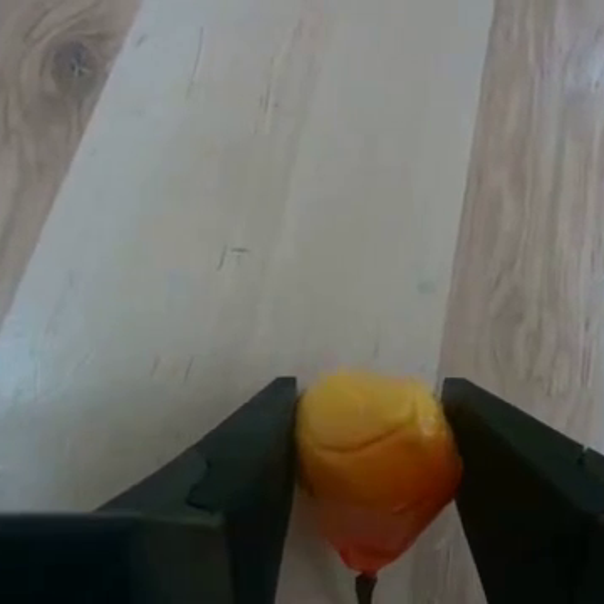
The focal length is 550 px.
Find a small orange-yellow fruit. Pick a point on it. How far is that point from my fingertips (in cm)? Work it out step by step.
Where the fingertips would meet: pixel (377, 402), depth ≈ 11.0 cm
Small orange-yellow fruit: pixel (373, 457), depth ≈ 8.6 cm
Ahead = object depth - fingertip depth = 8.6 - 11.0 = -2.4 cm
Right of the fingertips ≈ -0.3 cm
Down from the fingertips ≈ 0.5 cm
Distance = √(ahead² + right² + down²) = √((-2.4)² + (-0.3)² + 0.5²) = 2.5 cm
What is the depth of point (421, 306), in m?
0.13
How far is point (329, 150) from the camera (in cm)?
12.9
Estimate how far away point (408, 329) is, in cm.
12.4
